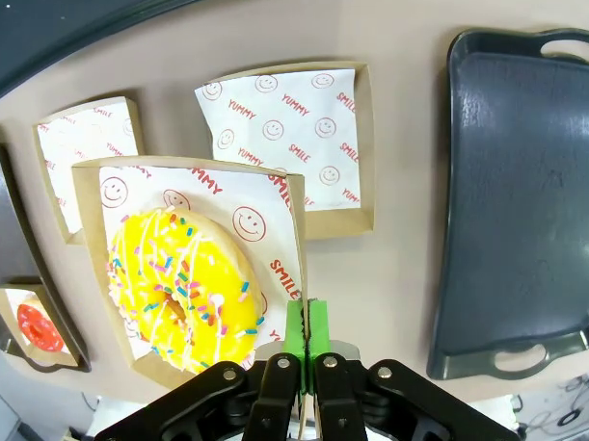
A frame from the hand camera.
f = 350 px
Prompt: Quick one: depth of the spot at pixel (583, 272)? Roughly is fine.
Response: Approximately 323 millimeters.

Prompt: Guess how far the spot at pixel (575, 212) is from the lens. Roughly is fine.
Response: Approximately 293 millimeters.

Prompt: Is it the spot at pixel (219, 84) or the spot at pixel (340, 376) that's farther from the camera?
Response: The spot at pixel (219, 84).

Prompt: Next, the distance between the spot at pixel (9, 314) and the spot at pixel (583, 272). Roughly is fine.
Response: Approximately 824 millimeters.

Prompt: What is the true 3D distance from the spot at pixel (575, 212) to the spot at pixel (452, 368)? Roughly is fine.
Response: Approximately 240 millimeters.

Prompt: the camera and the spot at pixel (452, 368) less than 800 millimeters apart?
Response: Yes.

